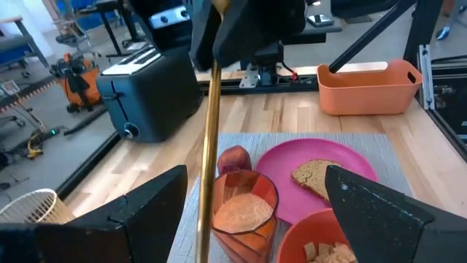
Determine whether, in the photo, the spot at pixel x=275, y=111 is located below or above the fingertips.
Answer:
Above.
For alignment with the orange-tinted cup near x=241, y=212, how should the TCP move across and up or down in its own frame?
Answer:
0.4cm to the left and 13.4cm down.
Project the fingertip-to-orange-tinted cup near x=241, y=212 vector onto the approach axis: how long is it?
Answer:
14.4cm.
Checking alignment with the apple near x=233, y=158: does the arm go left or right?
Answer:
Left.
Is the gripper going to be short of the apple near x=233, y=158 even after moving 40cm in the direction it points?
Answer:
No.
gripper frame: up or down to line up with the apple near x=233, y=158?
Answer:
Down.
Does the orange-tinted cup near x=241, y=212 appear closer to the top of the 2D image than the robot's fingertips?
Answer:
No.
